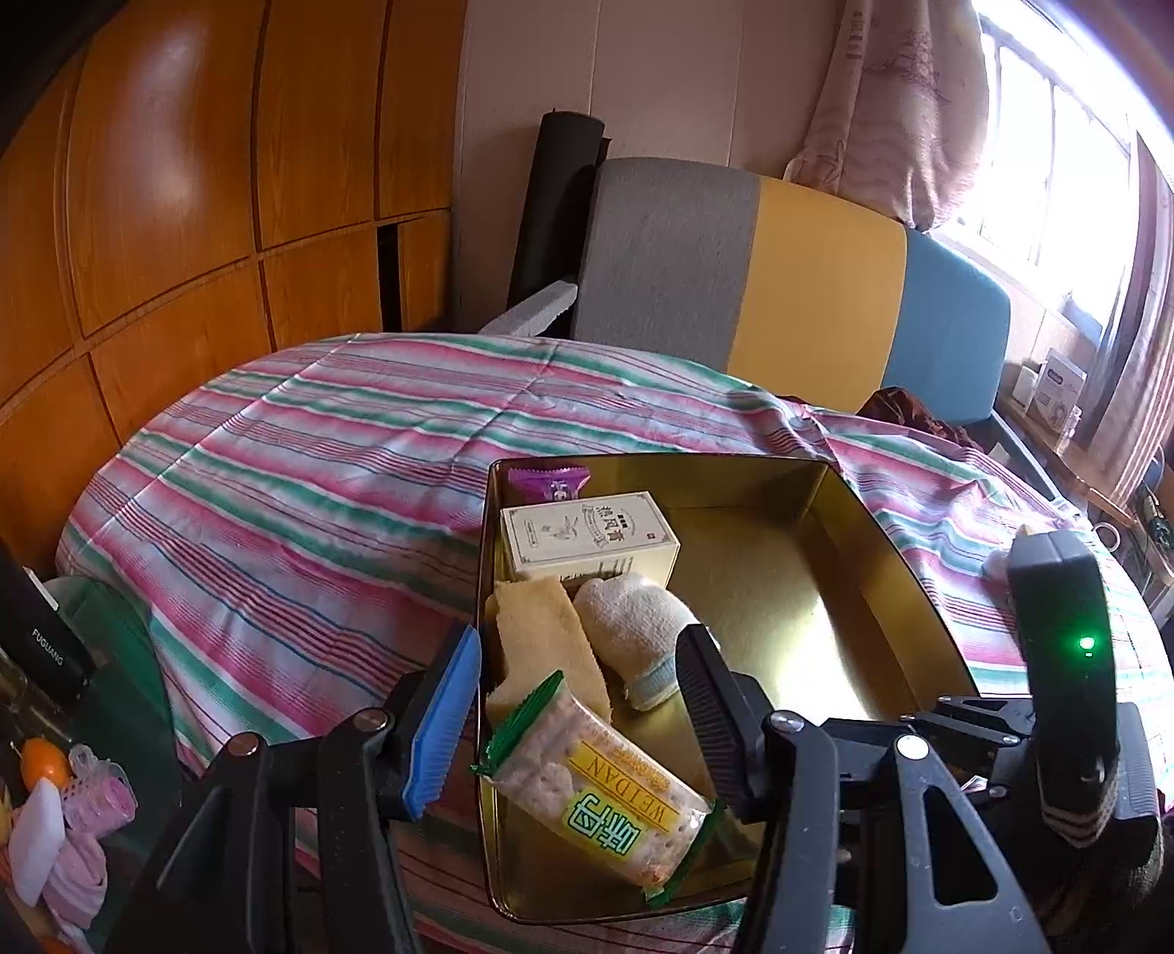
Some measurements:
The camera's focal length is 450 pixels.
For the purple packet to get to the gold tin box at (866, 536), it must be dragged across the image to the right.
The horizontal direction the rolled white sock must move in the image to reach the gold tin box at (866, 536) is right.
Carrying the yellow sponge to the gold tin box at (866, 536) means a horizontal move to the right in the frame.
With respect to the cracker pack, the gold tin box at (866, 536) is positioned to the right in the frame.
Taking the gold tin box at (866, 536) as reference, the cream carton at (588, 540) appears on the left side in the photo.
